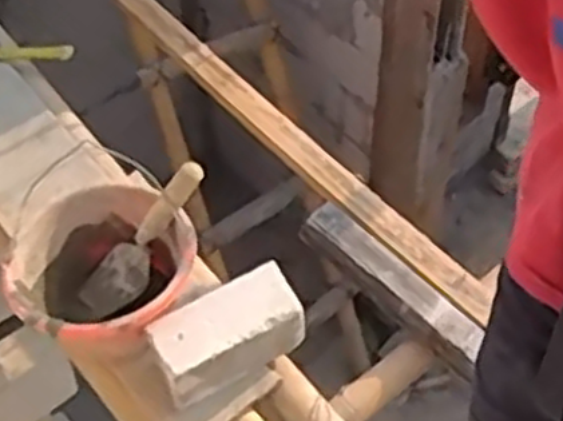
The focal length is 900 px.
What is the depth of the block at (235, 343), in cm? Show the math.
Opposite edges: (160, 370), (297, 297)
Physical size ≈ 22.2 cm
Size in pixels = √((297 - 160)² + (370 - 297)²) = 155 px
Distance = focal length · physical size / size in pixels = 900 · 22.2 / 155 = 128.9 cm
